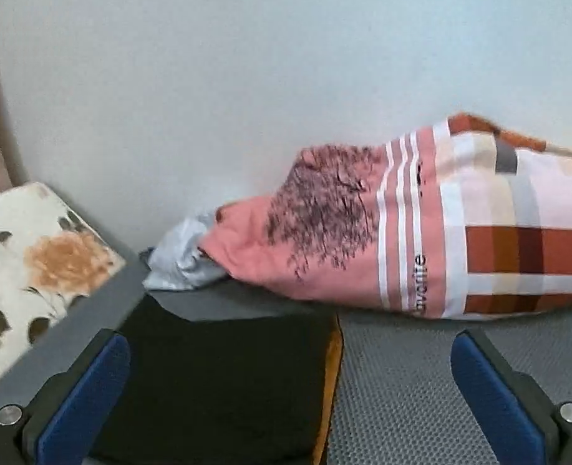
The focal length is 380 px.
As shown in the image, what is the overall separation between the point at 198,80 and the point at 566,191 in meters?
0.575

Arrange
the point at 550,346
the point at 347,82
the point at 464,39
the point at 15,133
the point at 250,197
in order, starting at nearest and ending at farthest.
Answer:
the point at 550,346 → the point at 464,39 → the point at 347,82 → the point at 250,197 → the point at 15,133

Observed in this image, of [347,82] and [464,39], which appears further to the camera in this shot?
[347,82]

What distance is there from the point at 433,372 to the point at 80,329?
1.636 ft

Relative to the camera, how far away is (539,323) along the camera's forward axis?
1.232 ft

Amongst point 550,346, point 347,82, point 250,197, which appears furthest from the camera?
point 250,197

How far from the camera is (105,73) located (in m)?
0.646

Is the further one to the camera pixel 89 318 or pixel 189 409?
pixel 89 318

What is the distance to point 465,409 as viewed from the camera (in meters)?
0.310

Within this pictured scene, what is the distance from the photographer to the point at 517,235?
36.9 cm

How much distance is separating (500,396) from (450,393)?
30.3cm

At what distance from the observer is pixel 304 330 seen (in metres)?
0.421

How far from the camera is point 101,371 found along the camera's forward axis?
0.090 meters

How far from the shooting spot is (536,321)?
0.382 metres

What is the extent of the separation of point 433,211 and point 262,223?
245 millimetres

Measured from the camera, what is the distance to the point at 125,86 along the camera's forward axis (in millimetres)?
644

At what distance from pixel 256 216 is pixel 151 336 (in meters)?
0.230

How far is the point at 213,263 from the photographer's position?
22.60 inches

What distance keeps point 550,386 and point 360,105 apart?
448 millimetres

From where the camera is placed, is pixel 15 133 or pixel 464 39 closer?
pixel 464 39

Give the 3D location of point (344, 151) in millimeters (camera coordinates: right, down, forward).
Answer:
(87, -119, 557)

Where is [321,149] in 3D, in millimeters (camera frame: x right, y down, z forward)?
(53, -125, 568)

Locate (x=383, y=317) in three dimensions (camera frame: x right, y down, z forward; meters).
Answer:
(0.120, 0.106, 0.458)
